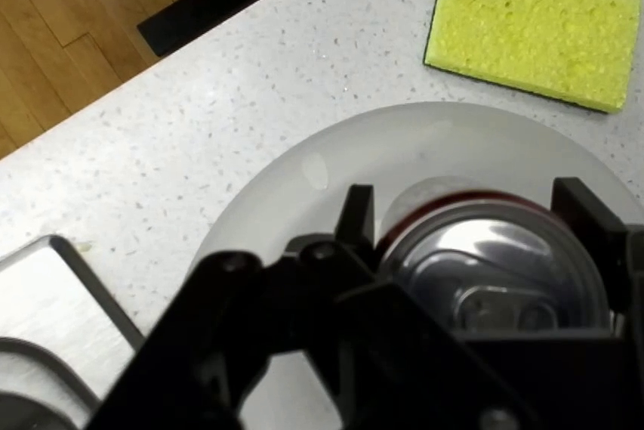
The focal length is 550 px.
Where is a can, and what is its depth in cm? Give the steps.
Location: (485, 257)
Opposite edges: (383, 254), (587, 254)
Span in pixels = 587 − 383 = 204 px
Actual span ≈ 5.0 cm
Depth = focal length × actual span ÷ span in pixels = 550 × 5.0 ÷ 204 = 13.5 cm
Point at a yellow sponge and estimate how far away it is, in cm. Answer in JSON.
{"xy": [535, 19], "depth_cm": 29.9}
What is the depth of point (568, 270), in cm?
13.3
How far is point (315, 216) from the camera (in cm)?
23.9
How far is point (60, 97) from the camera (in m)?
1.085
